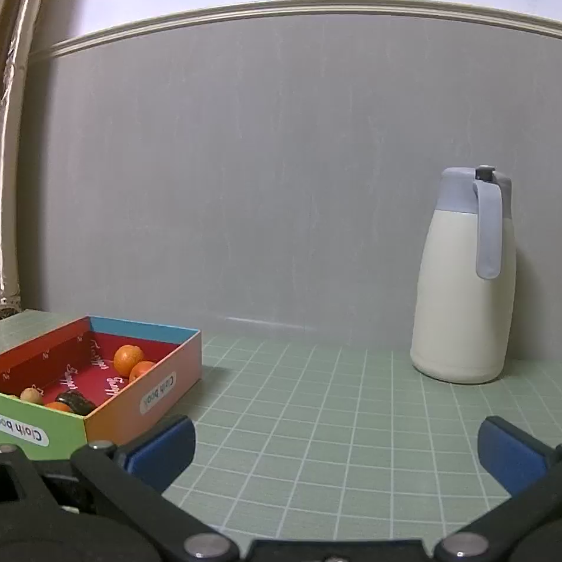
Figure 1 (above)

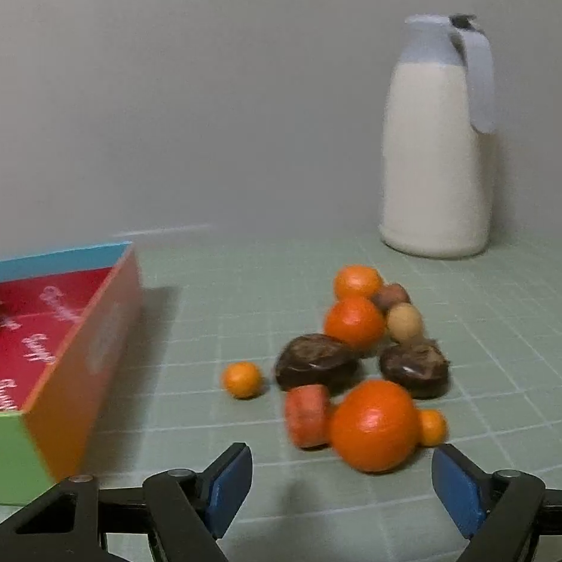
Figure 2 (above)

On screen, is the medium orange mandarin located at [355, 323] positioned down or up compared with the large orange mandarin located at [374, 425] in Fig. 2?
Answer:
Up.
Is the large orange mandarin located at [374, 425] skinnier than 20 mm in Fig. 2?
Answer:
No.
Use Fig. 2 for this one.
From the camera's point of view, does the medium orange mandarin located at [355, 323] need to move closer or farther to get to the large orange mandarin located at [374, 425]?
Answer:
Closer.
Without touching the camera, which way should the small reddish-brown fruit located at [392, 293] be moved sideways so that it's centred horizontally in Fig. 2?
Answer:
Left.
